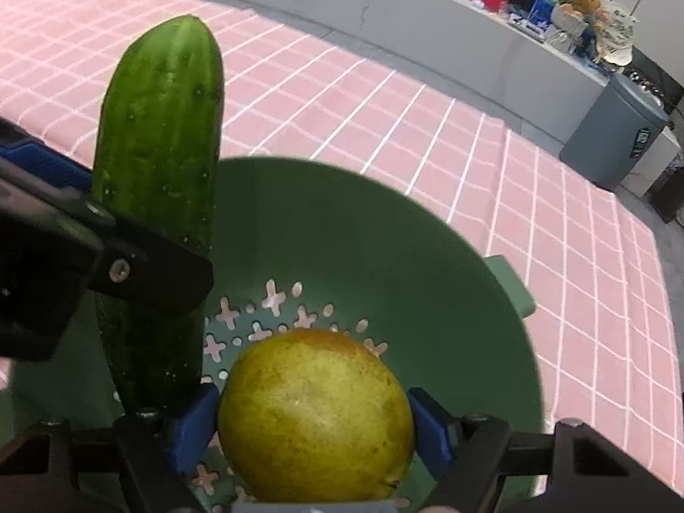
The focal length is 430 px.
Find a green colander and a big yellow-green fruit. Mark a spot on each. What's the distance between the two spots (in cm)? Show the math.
Green colander: at (314, 245), depth ≈ 22.2 cm
Big yellow-green fruit: at (314, 414), depth ≈ 10.6 cm
Difference across the image ≈ 5.5 cm
Depth difference = 22.2 - 10.6 = 11.6 cm
Total distance = sqrt(difference across the image^2 + depth difference^2) = sqrt(5.5^2 + 11.6^2) = 12.8 cm
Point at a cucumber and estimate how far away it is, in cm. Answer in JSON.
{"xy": [157, 151], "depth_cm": 9.9}
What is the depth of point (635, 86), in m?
1.01
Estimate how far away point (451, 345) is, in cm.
19.5
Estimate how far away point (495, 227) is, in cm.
32.9
